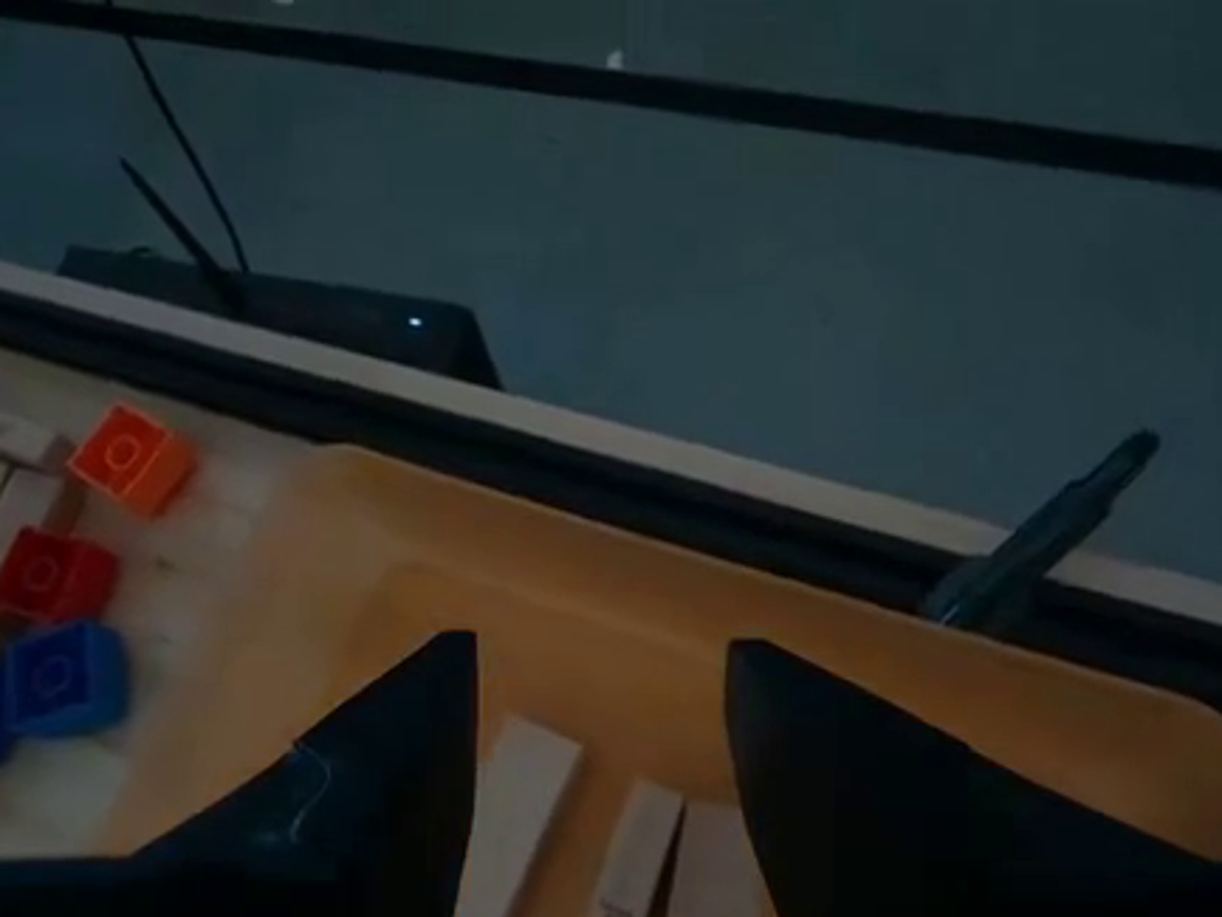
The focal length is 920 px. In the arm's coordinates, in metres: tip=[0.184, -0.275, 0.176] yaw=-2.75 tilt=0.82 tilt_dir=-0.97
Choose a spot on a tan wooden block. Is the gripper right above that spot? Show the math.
Tan wooden block: pixel (526, 774)
Going straight down, the gripper lands at: (695, 828)
Offset right in the image: about -0.048 m
Offset up in the image: about 0.017 m
Image right, in the arm's axes = (cos(yaw), sin(yaw)) = (cos(-2.75), sin(-2.75)) = (-0.924, -0.382)
Image up, in the arm's axes = (-sin(yaw), cos(yaw)) = (0.382, -0.924)
Move = offset right * image right + offset up * image up = -0.048 * (-0.924, -0.382) + 0.017 * (0.382, -0.924) = (0.051, 0.003) m
New position = tip + move = (0.184, -0.275) + (0.051, 0.003) = (0.235, -0.272) m
Length of the move = sqrt(0.051^2 + 0.003^2) = 0.051 m
Lined up (within 0.02 m)? 0.051 >= 0.02, so no
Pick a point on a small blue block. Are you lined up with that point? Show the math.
Small blue block: pixel (69, 661)
Going straight down, the gripper lands at: (695, 828)
Offset right in the image: about -0.205 m
Offset up in the image: about 0.056 m
Image right, in the arm's axes = (cos(yaw), sin(yaw)) = (cos(-2.75), sin(-2.75)) = (-0.924, -0.382)
Image up, in the arm's axes = (-sin(yaw), cos(yaw)) = (0.382, -0.924)
Move = offset right * image right + offset up * image up = -0.205 * (-0.924, -0.382) + 0.056 * (0.382, -0.924) = (0.211, 0.027) m
New position = tip + move = (0.184, -0.275) + (0.211, 0.027) = (0.395, -0.248) m
Length of the move = sqrt(0.211^2 + 0.027^2) = 0.213 m
Lined up (within 0.02 m)? 0.213 >= 0.02, so no
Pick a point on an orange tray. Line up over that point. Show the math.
Orange tray: pixel (399, 554)
Going straight down, the gripper lands at: (695, 828)
Offset right in the image: about -0.097 m
Offset up in the image: about 0.096 m
Image right, in the arm's axes = (cos(yaw), sin(yaw)) = (cos(-2.75), sin(-2.75)) = (-0.924, -0.382)
Image up, in the arm's axes = (-sin(yaw), cos(yaw)) = (0.382, -0.924)
Move = offset right * image right + offset up * image up = -0.097 * (-0.924, -0.382) + 0.096 * (0.382, -0.924) = (0.126, -0.052) m
New position = tip + move = (0.184, -0.275) + (0.126, -0.052) = (0.310, -0.327) m
Length of the move = sqrt(0.126^2 + (-0.052)^2) = 0.136 m
Lined up before the move (within 0.02 m)? 0.136 >= 0.02, so no
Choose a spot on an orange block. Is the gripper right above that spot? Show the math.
Orange block: pixel (136, 461)
Going straight down, the gripper lands at: (695, 828)
Offset right in the image: about -0.195 m
Offset up in the image: about 0.133 m
Image right, in the arm's axes = (cos(yaw), sin(yaw)) = (cos(-2.75), sin(-2.75)) = (-0.924, -0.382)
Image up, in the arm's axes = (-sin(yaw), cos(yaw)) = (0.382, -0.924)
Move = offset right * image right + offset up * image up = -0.195 * (-0.924, -0.382) + 0.133 * (0.382, -0.924) = (0.231, -0.048) m
New position = tip + move = (0.184, -0.275) + (0.231, -0.048) = (0.415, -0.323) m
Length of the move = sqrt(0.231^2 + (-0.048)^2) = 0.236 m
Lined up (within 0.02 m)? 0.236 >= 0.02, so no
